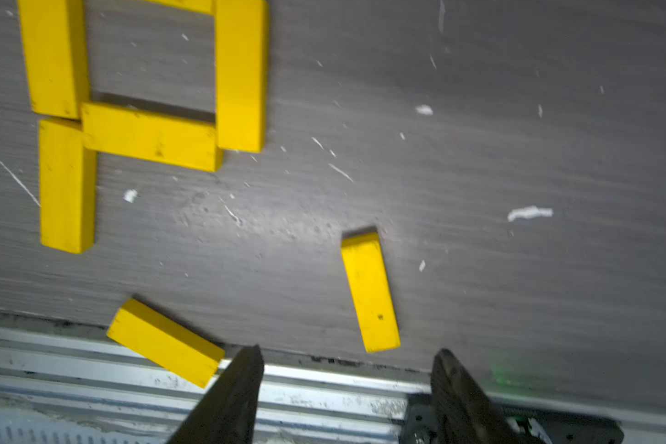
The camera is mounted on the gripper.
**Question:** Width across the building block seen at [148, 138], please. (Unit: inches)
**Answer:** Approx. 1.2 in.

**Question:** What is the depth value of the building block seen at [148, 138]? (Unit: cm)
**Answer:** Approx. 21.2 cm.

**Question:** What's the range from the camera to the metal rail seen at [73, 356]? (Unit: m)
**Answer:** Approx. 0.279 m.

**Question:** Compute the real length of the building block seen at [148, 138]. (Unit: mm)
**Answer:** Approx. 96 mm.

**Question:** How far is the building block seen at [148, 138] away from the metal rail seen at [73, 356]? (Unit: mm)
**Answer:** Approx. 220 mm.

